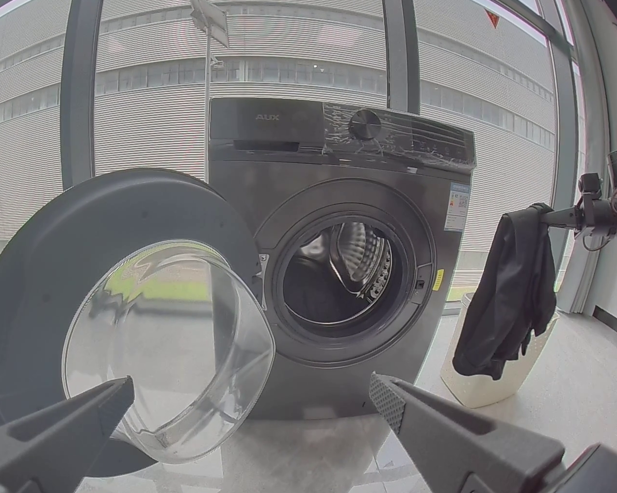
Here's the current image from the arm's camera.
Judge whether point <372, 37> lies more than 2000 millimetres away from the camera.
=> no
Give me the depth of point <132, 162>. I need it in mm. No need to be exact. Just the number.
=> 933
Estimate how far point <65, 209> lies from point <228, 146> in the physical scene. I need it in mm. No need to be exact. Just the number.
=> 324
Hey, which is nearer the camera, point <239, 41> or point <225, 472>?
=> point <225, 472>
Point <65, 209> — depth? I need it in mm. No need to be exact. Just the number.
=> 149
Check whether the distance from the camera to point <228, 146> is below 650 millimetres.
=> yes
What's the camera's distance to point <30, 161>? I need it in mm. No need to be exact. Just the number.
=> 728
